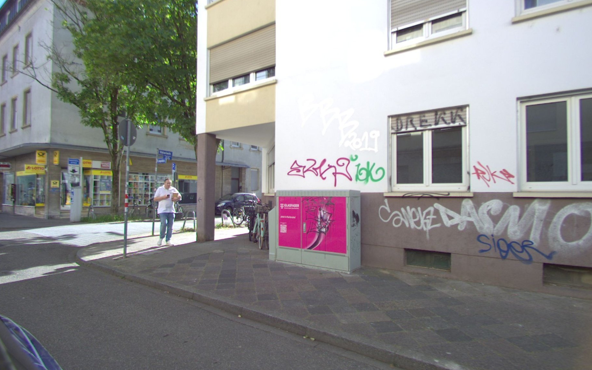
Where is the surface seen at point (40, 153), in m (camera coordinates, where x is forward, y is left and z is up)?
(16.05, 12.96, 1.54)

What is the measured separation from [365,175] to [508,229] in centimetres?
244

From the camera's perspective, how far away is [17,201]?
63.3 feet

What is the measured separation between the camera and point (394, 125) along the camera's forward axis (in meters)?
6.15

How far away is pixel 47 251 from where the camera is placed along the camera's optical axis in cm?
839

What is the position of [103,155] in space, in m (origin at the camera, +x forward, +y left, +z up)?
(18.36, 11.15, 1.66)

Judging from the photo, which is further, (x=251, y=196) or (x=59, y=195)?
(x=251, y=196)

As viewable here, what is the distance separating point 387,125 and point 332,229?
2163mm

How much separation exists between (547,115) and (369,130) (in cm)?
272

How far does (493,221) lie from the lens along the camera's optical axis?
5.12 metres

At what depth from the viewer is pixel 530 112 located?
504 centimetres

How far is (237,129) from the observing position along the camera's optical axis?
8.62m

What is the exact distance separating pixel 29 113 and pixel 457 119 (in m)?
23.0

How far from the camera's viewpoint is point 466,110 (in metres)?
5.47

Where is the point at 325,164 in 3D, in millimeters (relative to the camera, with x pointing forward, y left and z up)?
(6879, -619, 428)

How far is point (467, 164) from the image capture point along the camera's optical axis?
18.0 feet

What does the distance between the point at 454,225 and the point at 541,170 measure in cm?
145

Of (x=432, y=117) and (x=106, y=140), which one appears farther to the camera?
(x=106, y=140)

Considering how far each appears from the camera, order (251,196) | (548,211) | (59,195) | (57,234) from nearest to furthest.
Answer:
(548,211)
(57,234)
(59,195)
(251,196)

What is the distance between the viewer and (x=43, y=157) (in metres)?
16.2

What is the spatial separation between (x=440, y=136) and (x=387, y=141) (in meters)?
4.34

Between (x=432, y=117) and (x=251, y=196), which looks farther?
(x=251, y=196)

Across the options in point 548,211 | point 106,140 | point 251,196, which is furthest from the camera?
point 251,196
